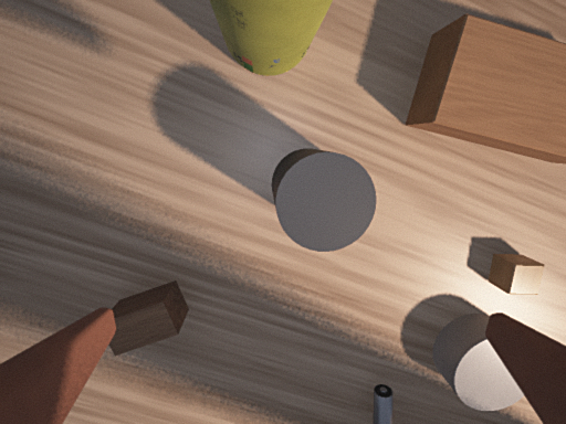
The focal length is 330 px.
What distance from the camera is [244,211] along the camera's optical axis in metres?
0.221

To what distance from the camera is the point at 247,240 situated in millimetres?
226

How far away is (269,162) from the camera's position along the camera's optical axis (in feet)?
0.707

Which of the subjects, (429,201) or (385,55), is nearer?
(385,55)

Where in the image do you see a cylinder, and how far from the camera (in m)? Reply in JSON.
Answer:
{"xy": [323, 199], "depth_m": 0.153}

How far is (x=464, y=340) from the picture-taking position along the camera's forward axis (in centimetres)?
22.8

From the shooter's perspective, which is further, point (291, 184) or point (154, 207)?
point (154, 207)

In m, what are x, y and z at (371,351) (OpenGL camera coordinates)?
(0.068, -0.107, -0.251)

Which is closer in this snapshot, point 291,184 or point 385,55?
point 291,184

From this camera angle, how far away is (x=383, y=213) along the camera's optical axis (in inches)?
8.97

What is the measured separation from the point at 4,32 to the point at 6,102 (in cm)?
3.9

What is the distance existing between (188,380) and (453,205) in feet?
0.761

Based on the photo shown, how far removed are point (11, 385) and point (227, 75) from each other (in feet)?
0.607

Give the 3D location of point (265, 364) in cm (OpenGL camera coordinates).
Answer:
(-1.3, -11.6, -24.8)

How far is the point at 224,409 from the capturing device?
254 millimetres

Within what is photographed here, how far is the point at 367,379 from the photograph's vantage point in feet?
0.840

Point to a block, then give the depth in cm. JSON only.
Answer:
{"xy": [148, 317], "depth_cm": 20.0}

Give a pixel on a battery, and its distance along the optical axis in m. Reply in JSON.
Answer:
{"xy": [383, 404], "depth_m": 0.245}

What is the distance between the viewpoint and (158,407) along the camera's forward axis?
9.84 inches

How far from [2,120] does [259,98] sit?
15.7 centimetres
